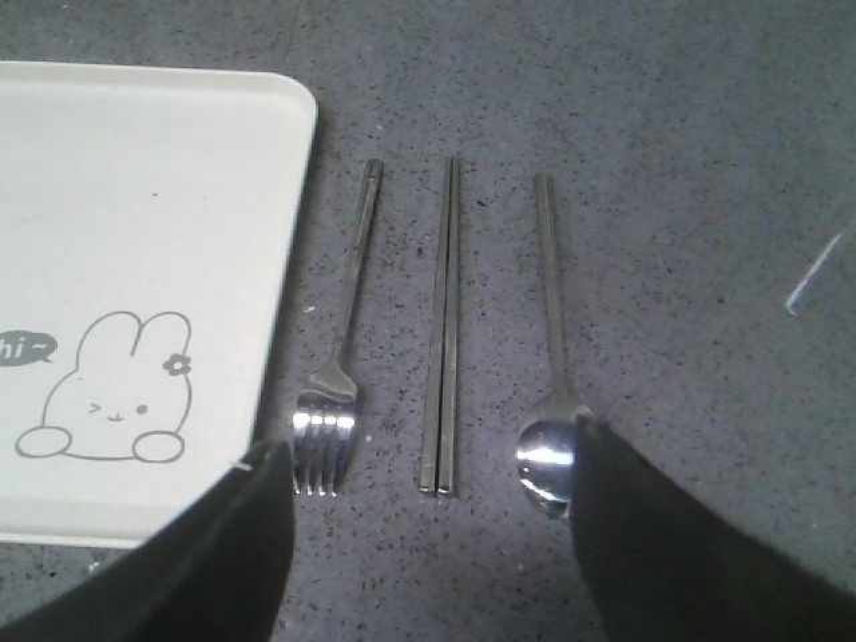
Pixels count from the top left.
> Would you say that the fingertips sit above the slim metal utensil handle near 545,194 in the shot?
No.
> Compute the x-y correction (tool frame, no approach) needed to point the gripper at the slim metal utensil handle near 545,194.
Adjust 5.9cm to the right and 0.4cm up.
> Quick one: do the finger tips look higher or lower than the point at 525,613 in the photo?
In the photo, the finger tips appear higher than the point at 525,613.
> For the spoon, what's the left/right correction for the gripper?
4.6cm to the right, more or less.
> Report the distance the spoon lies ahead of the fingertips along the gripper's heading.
Roughly 13.8cm.
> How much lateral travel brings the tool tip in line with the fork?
Looks like 4.5cm to the left.
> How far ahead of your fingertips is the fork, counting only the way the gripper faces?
14.5cm more.
